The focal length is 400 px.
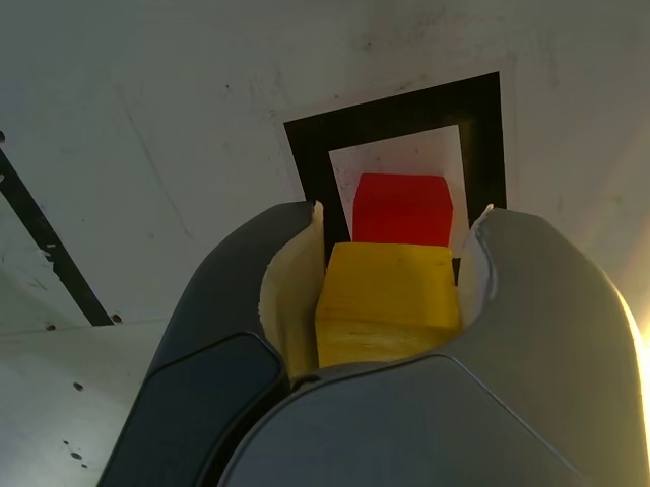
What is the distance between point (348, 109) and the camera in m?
0.183

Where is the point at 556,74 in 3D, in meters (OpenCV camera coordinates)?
(0.096, -0.070, 0.162)

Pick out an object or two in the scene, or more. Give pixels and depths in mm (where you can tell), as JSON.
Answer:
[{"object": "yellow cube", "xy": [387, 300]}, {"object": "thin black strip", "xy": [46, 242], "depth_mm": 261}, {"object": "red cube", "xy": [401, 208], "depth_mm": 162}]

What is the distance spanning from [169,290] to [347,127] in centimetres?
16.0

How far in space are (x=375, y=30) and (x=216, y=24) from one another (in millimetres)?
70

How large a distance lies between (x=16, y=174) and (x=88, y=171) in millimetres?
51

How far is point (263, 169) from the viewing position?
206mm

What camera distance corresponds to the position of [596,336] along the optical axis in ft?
0.229

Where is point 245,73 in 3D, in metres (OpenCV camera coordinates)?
(-0.036, -0.079, 0.184)

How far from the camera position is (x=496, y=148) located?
180 millimetres

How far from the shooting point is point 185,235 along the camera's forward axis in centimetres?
23.7

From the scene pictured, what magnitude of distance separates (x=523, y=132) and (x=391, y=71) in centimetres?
6.5

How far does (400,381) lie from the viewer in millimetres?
66

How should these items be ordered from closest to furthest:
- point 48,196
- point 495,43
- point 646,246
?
point 495,43
point 646,246
point 48,196

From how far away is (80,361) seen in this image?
0.319 m

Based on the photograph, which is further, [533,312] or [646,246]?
[646,246]

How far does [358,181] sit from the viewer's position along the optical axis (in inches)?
7.89

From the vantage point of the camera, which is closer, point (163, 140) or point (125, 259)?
point (163, 140)
